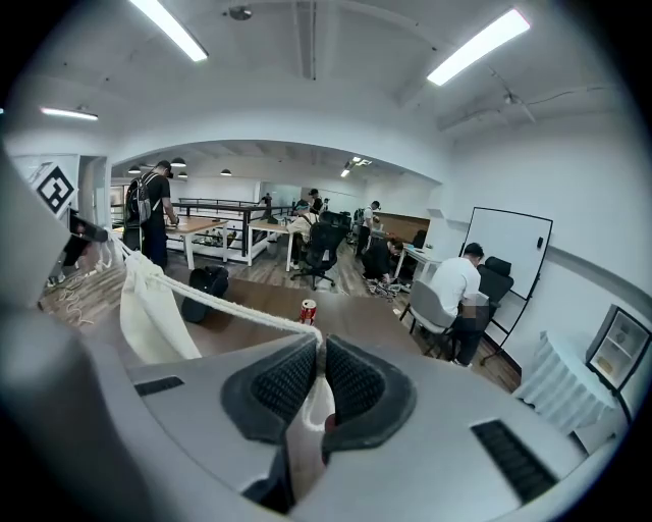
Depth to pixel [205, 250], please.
258.2 centimetres
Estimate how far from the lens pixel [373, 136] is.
204.8 centimetres
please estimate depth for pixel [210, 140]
183.6 centimetres
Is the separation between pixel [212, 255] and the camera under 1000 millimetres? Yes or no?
No
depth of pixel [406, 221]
393.6 centimetres
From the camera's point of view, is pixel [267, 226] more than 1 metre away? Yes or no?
Yes
